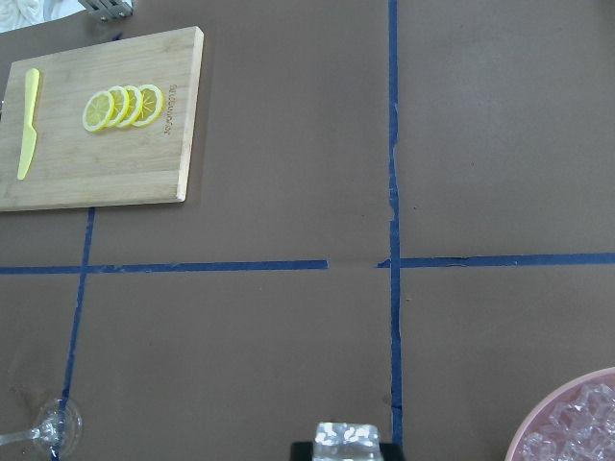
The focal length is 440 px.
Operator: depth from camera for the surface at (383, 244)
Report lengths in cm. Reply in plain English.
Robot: 47 centimeters.
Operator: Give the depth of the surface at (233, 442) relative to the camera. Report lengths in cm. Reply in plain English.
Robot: Roughly 46 centimeters from the viewpoint.
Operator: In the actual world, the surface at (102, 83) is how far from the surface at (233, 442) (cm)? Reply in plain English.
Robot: Just about 50 centimeters.
